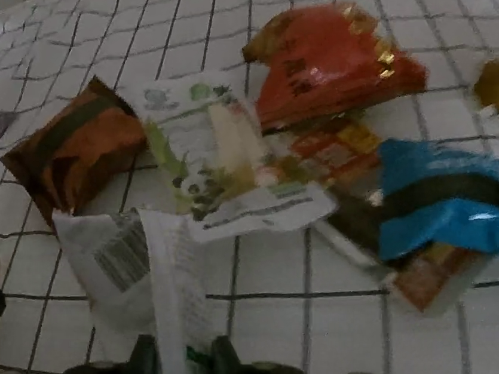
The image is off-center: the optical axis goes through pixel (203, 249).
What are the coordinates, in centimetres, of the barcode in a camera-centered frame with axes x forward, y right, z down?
(16.9, -2.3, 0.9)
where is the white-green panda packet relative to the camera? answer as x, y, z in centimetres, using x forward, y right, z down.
(24.8, 2.3, -5.2)
